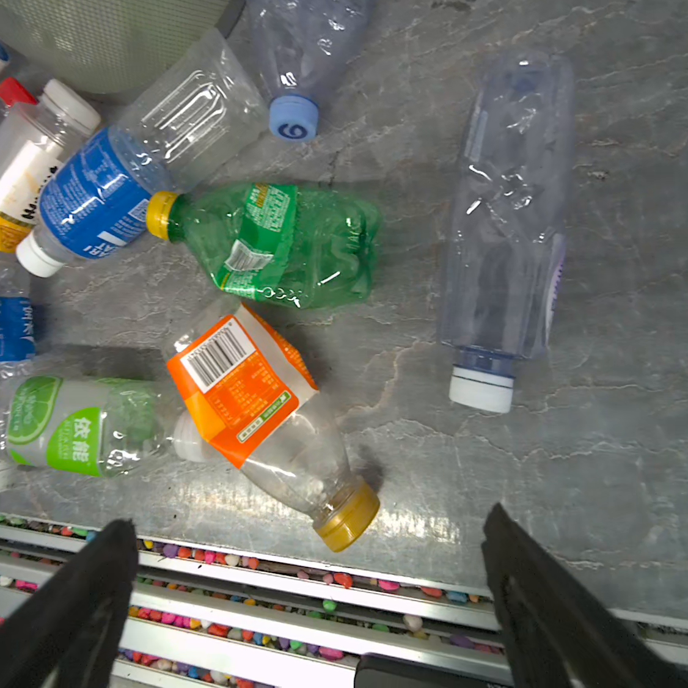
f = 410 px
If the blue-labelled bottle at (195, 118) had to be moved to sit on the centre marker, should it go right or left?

Right

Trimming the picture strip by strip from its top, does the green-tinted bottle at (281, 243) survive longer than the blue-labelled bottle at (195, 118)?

Yes

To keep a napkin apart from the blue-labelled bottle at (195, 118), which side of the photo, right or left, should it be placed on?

Right

